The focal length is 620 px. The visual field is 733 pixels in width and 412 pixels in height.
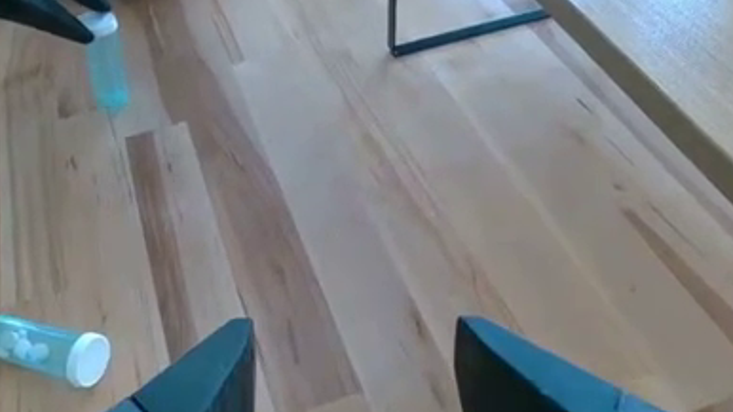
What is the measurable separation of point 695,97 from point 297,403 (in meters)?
0.21

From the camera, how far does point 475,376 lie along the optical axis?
0.315 ft

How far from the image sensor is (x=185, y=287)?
33.8 cm

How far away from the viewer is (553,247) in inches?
13.99

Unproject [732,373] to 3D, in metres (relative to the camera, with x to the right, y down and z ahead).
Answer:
(0.174, 0.081, 0.308)

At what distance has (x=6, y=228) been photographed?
36.6cm

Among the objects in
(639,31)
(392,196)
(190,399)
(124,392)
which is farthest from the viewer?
(392,196)

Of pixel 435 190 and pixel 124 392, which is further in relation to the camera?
pixel 435 190

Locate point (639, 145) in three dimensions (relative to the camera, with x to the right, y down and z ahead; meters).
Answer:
(0.170, -0.037, 0.406)

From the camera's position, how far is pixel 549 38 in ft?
1.57

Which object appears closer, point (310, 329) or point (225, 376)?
point (225, 376)

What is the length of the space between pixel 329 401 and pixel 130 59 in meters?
0.32

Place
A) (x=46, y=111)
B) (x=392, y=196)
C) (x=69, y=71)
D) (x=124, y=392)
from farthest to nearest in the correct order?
1. (x=69, y=71)
2. (x=46, y=111)
3. (x=392, y=196)
4. (x=124, y=392)

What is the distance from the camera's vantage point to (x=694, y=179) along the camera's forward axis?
38.7 cm

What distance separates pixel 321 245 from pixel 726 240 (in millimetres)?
224

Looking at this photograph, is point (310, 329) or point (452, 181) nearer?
point (310, 329)

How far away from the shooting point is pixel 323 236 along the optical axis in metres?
0.36

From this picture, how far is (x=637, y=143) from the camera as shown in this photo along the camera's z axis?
1.337ft

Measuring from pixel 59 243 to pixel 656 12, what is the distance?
1.083ft

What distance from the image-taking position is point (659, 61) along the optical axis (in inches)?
8.82

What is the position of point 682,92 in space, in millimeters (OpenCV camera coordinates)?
(103, -37, 214)

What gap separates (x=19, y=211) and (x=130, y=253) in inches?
3.50
